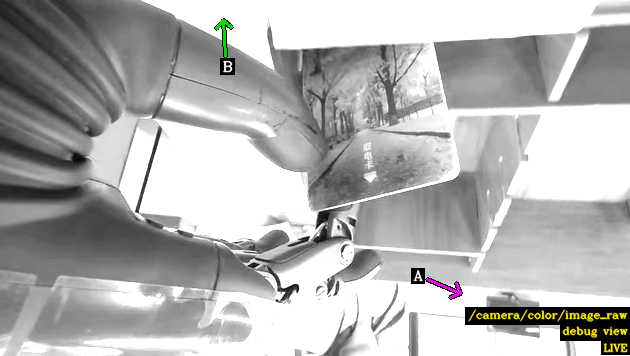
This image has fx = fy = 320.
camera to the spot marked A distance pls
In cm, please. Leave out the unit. 261.0
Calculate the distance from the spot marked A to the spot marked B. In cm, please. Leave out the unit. 292.5
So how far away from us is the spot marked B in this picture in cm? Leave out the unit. 15.3
